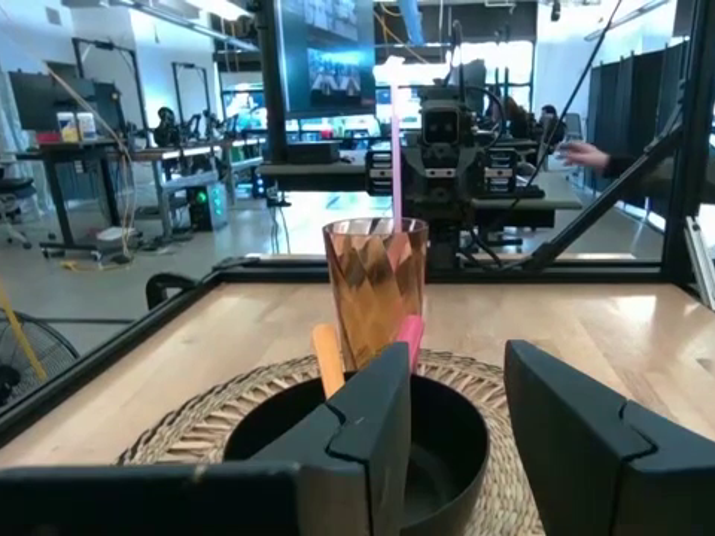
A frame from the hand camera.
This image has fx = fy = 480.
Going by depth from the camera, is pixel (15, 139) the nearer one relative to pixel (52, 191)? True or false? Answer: False.
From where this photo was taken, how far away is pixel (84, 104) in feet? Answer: About 13.3 ft from the camera.
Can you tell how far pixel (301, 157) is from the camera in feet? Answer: It's roughly 4.0 ft from the lens.
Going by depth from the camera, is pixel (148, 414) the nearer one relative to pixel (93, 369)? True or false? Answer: True.
